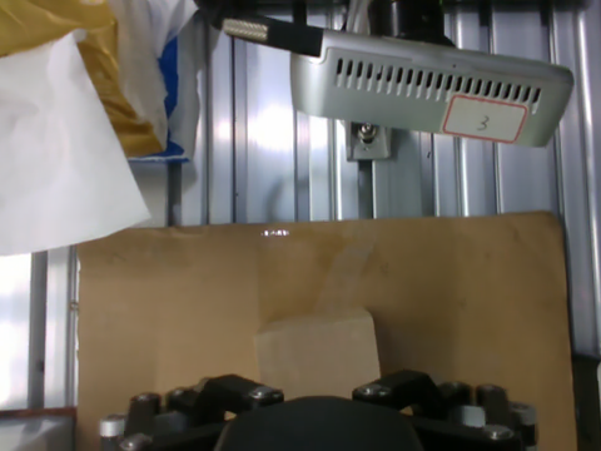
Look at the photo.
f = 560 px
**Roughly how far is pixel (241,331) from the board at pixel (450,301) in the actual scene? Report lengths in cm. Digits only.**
12.5

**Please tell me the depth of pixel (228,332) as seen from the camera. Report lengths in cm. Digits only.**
33.6

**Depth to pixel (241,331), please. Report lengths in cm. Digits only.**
33.6

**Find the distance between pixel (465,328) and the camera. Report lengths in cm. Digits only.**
33.2

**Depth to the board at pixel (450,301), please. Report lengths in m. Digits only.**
0.334

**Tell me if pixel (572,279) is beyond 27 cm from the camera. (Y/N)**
Y.

